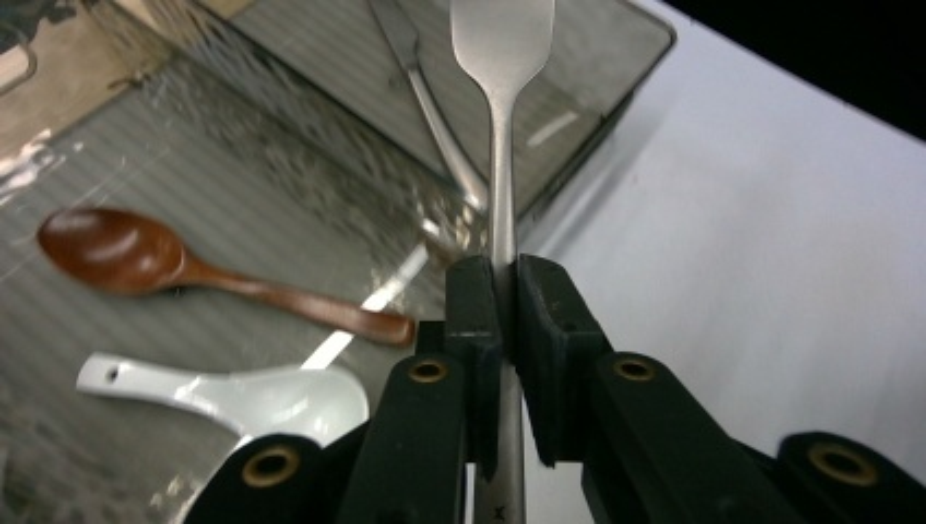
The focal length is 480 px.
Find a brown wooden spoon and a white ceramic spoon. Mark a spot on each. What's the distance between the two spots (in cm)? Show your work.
Brown wooden spoon: at (162, 263), depth ≈ 22.6 cm
White ceramic spoon: at (239, 394), depth ≈ 21.0 cm
Offset in the image plane ≈ 7.3 cm
Depth offset = 22.6 - 21.0 = 1.6 cm
Straight-line distance = sqrt(offset in the image plane^2 + depth offset^2) = sqrt(7.3^2 + 1.6^2) = 7.5 cm
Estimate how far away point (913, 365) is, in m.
0.269
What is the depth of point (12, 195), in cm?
24.8
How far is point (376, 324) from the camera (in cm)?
23.4
